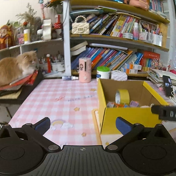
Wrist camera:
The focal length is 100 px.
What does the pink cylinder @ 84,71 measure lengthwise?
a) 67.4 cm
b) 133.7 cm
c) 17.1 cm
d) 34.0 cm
c
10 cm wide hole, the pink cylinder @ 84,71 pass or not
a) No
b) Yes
b
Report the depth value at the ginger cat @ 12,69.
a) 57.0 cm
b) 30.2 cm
a
